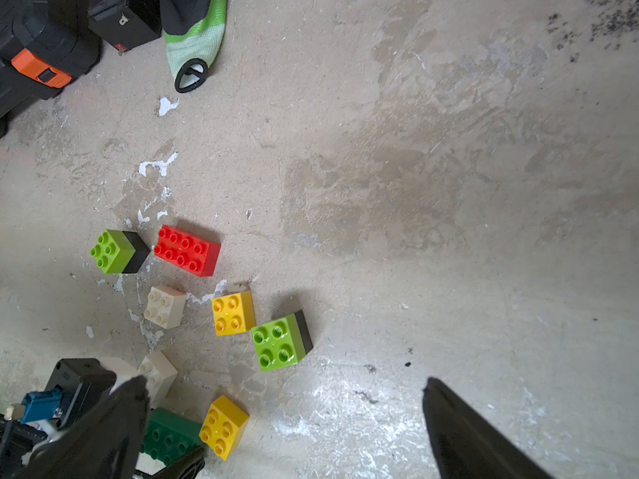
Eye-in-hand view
Does the robot need to move its hand up or down, as its camera sees things, to point at the yellow brick at (226, 420)? -> down
side-to-side offset of the small black box at (125, 4) from fingertips -> 16.7 centimeters left
What's the depth to the yellow brick at (226, 420)? -> 24.7 centimeters
Does the white brick at (164, 300) appear on the left or right relative to the tool tip? -> left
gripper to the yellow brick at (226, 420): go left or go right? -> left
